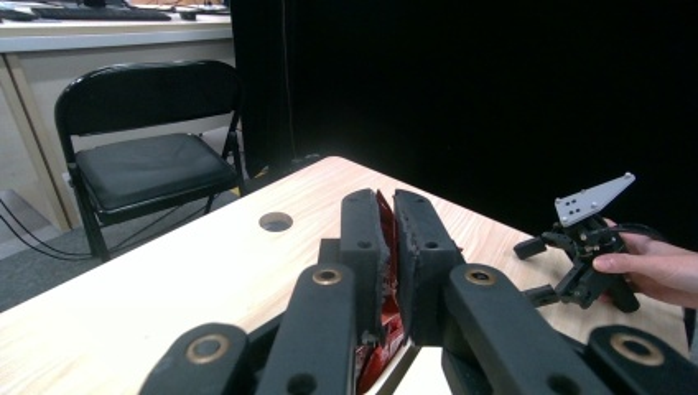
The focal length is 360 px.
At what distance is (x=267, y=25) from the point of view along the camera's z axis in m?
1.358

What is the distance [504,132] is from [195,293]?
3.202 feet

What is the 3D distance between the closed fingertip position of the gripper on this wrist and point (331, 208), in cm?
46.7

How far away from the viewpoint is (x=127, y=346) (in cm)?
33.7

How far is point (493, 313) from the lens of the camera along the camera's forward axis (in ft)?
0.197

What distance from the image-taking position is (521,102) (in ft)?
3.312

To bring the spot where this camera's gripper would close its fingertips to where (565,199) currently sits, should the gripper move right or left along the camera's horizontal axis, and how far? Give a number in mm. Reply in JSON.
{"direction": "right", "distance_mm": 253}

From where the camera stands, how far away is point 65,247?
1262 mm

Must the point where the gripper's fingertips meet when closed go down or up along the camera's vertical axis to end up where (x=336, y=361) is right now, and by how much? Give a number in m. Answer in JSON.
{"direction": "down", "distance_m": 0.017}

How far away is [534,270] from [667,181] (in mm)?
668

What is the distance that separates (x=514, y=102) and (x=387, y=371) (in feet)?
3.299

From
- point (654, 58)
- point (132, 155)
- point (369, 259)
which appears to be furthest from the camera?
point (132, 155)

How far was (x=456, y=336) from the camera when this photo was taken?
71 millimetres

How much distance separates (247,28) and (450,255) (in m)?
1.480

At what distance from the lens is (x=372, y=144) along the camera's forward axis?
1.399 meters

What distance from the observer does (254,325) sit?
0.375m

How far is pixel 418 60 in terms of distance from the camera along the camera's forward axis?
1151 millimetres

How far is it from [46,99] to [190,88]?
631mm

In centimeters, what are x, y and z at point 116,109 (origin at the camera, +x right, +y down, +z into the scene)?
(-52.2, -19.7, 79.7)

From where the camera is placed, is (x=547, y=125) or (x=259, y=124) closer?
(x=547, y=125)

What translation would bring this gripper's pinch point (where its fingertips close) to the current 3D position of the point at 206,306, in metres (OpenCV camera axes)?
(-0.164, 0.113, 0.274)

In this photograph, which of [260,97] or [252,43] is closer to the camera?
[252,43]

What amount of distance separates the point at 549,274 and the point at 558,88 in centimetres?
65.5

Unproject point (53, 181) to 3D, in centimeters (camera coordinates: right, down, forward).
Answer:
(-103.2, -5.2, 124.0)

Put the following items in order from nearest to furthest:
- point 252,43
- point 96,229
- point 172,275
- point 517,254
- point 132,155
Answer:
point 172,275 → point 517,254 → point 96,229 → point 132,155 → point 252,43

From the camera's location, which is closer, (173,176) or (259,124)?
(173,176)

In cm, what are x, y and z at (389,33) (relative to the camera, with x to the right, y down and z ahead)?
(14.0, -54.4, 118.4)
